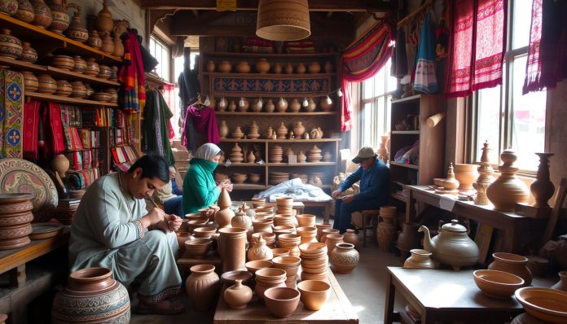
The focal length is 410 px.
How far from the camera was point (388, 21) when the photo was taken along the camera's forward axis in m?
5.32

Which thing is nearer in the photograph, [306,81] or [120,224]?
[120,224]

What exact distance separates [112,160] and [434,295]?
4.04 metres

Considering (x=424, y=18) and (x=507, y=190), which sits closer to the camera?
(x=507, y=190)

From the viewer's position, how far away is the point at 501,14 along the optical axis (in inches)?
129

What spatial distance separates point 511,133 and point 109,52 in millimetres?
4136

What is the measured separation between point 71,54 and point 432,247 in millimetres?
3908

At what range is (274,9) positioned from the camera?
3229 mm

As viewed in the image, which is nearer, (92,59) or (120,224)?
(120,224)

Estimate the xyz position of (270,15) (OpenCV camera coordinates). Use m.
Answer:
(-0.10, -1.16, 3.24)

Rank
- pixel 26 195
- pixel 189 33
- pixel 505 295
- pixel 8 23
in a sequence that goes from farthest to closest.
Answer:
pixel 189 33
pixel 8 23
pixel 26 195
pixel 505 295

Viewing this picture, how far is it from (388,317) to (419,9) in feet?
11.2

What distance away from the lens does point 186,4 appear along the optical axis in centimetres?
599

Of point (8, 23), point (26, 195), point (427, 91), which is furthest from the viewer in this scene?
point (427, 91)

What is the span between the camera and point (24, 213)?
2.52 m

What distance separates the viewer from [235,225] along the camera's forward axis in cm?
309

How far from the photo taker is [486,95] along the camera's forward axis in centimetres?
389

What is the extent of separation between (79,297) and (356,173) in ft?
13.3

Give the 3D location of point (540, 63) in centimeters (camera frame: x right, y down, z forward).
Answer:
(163, -62, 260)

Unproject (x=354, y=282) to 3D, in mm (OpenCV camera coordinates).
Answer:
(640, 1079, 3686)

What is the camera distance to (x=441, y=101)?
4.38 meters

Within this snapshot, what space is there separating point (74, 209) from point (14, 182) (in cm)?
45

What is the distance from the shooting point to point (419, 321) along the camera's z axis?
2.37 m
